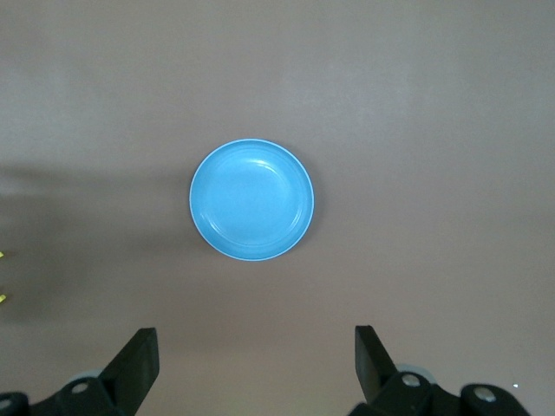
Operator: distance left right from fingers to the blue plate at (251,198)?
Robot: left: 31 mm
